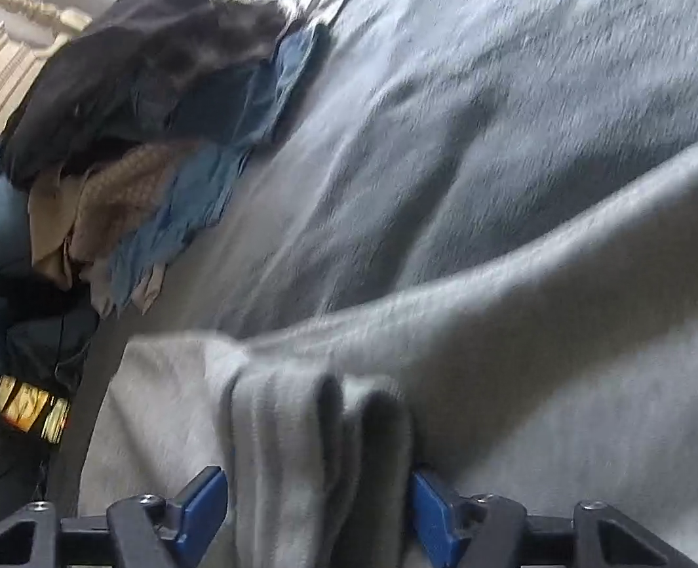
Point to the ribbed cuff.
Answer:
(316,468)

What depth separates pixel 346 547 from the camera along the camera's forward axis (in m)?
0.117

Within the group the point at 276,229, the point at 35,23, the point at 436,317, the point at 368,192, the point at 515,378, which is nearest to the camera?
the point at 515,378

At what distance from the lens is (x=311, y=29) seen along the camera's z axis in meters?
0.417

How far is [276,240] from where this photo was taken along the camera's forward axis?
0.977ft

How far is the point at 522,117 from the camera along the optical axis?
176 mm

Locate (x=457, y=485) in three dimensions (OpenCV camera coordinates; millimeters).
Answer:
(30, 54, 122)

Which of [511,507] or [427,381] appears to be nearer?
[511,507]

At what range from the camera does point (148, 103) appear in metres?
0.498

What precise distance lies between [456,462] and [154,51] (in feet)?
1.769

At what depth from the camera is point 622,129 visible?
0.133 m

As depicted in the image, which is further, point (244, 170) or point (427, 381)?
point (244, 170)

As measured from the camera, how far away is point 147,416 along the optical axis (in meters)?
0.208

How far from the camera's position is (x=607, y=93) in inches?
5.73

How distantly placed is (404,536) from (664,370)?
7.7 cm

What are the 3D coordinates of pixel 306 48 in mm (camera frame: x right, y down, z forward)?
(-35, -217, 410)

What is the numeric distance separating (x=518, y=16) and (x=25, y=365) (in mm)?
855

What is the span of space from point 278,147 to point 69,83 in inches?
13.86
